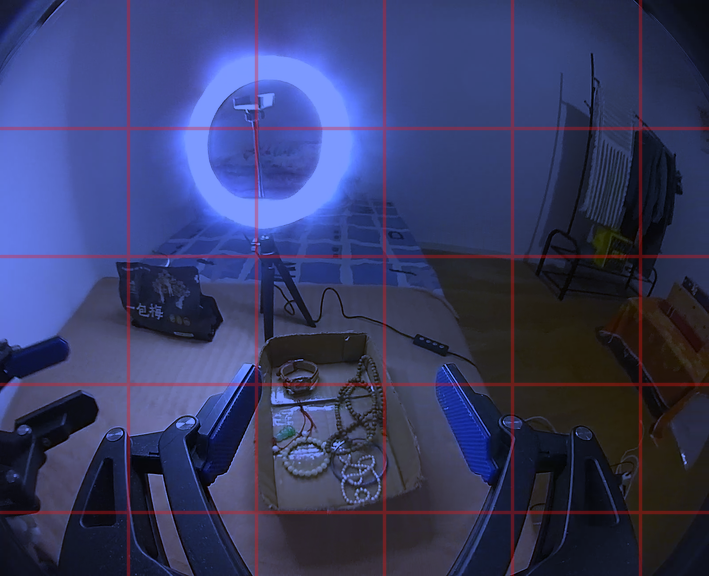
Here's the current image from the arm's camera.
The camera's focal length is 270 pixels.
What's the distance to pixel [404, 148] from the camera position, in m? 1.45
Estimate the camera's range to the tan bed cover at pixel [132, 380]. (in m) 0.35
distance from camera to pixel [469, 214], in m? 1.67
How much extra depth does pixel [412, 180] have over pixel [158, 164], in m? 0.79
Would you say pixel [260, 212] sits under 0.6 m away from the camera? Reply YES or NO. YES
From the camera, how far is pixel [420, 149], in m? 1.44
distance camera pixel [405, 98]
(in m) 1.26
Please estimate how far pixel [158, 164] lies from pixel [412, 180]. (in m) 1.39
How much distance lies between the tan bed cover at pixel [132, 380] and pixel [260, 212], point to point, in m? 0.38
